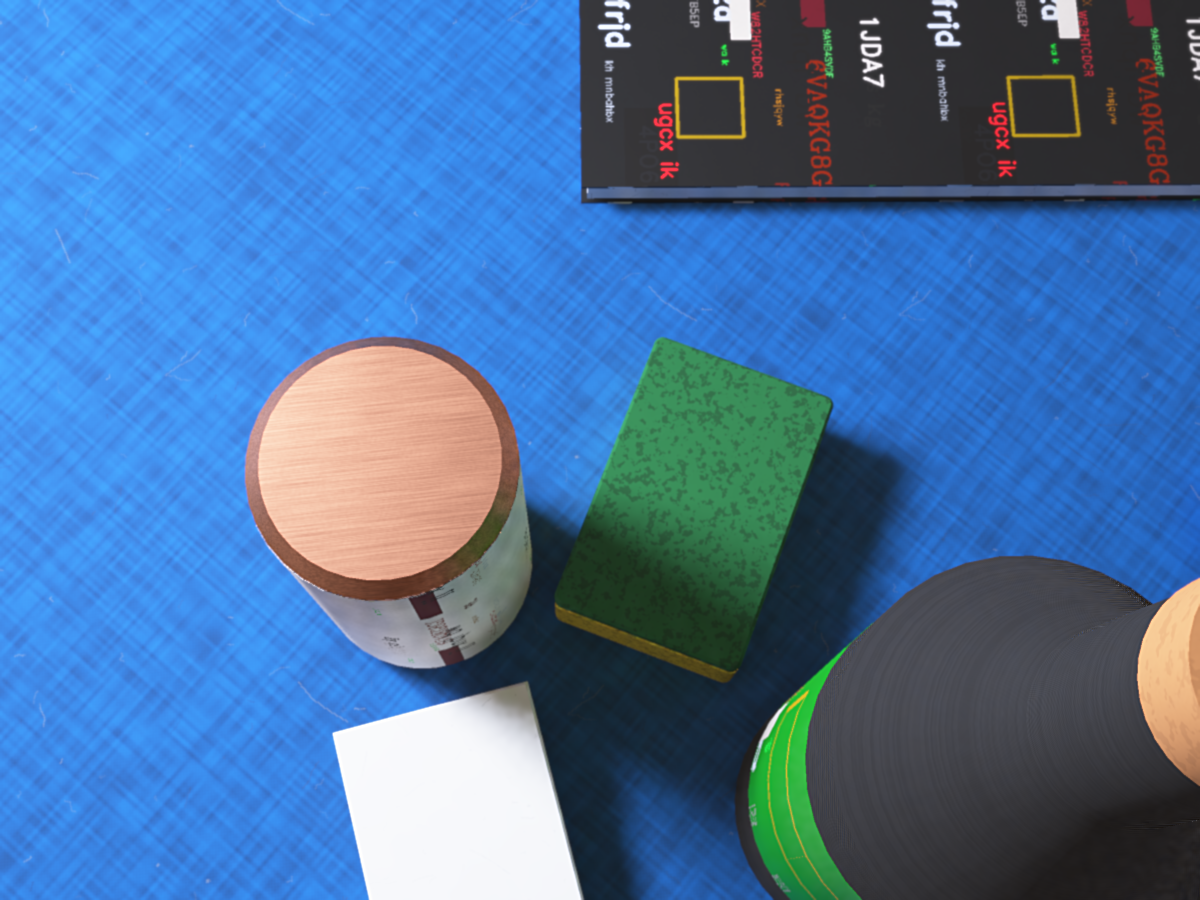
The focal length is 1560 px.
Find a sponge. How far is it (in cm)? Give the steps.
Pixel: (693, 509)
Edge pixels: (639, 650), (746, 367)
Size in pixels = sqrt((746 - 639)^2 + (650 - 367)^2) = 303 px
Physical size: about 9.2 cm
Distance from the camera = focal length * physical size / size in pixels = 1560 * 9.2 / 303 = 47.4 cm
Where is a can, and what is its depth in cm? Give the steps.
Pixel: (395, 498)
Edge pixels: (303, 585), (505, 408)
Size in pixels = sqrt((505 - 303)^2 + (585 - 408)^2) = 269 px
Physical size: about 6.4 cm
Distance from the camera = focal length * physical size / size in pixels = 1560 * 6.4 / 269 = 37.1 cm
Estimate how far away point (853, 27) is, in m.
0.529
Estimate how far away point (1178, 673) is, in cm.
18.4
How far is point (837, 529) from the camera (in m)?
0.494
